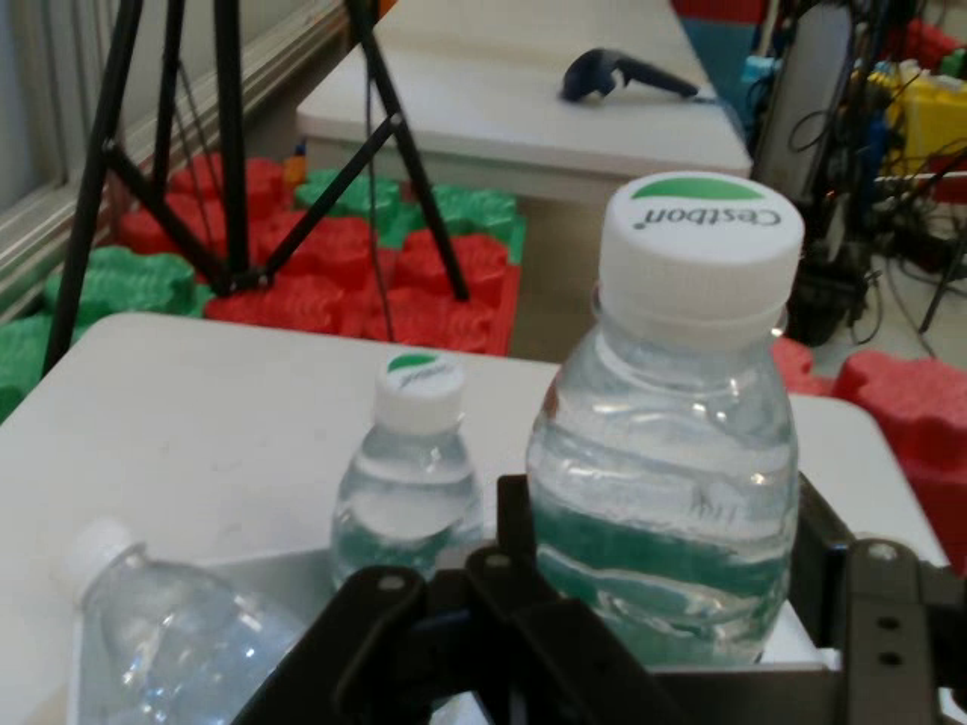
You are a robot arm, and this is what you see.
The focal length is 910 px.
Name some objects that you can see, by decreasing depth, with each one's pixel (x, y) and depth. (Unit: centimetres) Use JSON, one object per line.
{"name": "dark blue handheld scanner", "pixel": [594, 70], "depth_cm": 128.9}
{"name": "green plastic block", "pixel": [410, 219], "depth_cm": 110.3}
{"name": "red plastic block", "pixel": [266, 191], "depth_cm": 108.8}
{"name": "green plastic block", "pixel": [493, 213], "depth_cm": 108.0}
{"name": "green plastic block", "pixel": [355, 200], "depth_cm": 106.6}
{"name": "red plastic block", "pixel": [482, 260], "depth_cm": 97.6}
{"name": "red plastic block", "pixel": [337, 248], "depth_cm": 96.4}
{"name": "red plastic block", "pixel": [139, 230], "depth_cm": 96.1}
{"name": "green plastic block", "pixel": [118, 280], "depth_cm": 87.1}
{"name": "black tripod", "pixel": [236, 272], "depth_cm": 86.0}
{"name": "red plastic block", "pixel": [305, 304], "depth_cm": 85.9}
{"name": "red plastic block", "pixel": [793, 360], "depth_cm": 83.8}
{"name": "red plastic block", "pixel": [920, 407], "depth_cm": 79.2}
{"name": "green plastic block", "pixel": [23, 343], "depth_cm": 75.9}
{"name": "white tray", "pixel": [299, 582], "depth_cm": 40.3}

